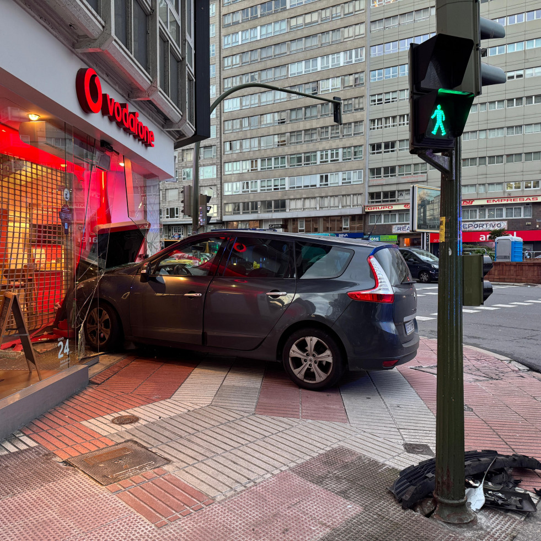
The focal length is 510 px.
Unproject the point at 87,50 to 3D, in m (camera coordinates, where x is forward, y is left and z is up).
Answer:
(6.76, 2.43, 2.93)

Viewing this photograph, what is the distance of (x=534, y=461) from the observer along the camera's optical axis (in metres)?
3.53

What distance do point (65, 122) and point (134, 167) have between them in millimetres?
4051

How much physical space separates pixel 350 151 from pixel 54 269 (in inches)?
2183

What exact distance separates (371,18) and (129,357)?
198 ft

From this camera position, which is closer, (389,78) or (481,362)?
(481,362)

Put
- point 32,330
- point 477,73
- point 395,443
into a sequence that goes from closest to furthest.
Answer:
point 477,73, point 395,443, point 32,330

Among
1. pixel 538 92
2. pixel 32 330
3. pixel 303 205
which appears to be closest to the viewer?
pixel 32 330

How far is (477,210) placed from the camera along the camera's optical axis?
178ft

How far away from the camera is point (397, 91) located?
56.3 meters

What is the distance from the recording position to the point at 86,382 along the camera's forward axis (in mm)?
5371

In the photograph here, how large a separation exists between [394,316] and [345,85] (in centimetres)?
5762

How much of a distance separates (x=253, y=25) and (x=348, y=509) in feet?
227

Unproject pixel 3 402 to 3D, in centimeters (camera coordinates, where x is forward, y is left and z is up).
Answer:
(398, 209, -103)

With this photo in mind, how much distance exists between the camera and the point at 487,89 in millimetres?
51094

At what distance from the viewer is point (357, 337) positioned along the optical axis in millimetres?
5215

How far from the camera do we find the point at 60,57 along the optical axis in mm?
6312

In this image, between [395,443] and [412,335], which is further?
[412,335]

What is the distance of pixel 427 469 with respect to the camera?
3.33 metres

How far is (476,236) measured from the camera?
53.1 metres

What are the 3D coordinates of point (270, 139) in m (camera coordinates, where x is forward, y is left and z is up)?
(62.59, 0.00, 16.12)

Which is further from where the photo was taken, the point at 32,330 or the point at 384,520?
the point at 32,330

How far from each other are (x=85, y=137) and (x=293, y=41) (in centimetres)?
5945
